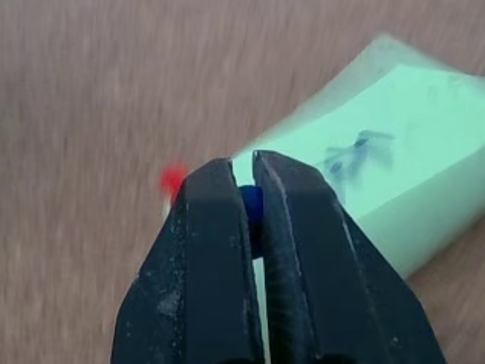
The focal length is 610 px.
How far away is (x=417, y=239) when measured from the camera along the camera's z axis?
12.9cm

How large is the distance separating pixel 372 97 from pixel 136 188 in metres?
0.063

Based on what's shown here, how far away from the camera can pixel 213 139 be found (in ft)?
0.522

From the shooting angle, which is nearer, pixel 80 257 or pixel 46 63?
pixel 80 257

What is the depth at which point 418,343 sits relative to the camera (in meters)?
0.067

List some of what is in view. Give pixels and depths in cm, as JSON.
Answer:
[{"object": "small blue pushpin", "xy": [248, 198], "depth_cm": 8.9}]

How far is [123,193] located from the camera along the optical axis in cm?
15.1

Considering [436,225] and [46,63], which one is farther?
[46,63]

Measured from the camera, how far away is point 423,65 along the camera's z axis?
16.8 cm

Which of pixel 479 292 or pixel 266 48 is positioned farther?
pixel 266 48

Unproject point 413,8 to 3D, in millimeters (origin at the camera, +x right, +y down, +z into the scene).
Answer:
(52, -53, 183)

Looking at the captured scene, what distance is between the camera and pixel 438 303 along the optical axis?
0.409ft

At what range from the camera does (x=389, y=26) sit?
18.0cm

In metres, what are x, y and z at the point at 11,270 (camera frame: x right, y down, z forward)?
(-0.054, 0.021, 0.140)

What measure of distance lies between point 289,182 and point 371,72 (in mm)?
90

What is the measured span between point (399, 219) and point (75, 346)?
0.235 ft

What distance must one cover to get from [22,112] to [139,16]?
5.3cm

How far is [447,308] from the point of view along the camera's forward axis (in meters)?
0.124
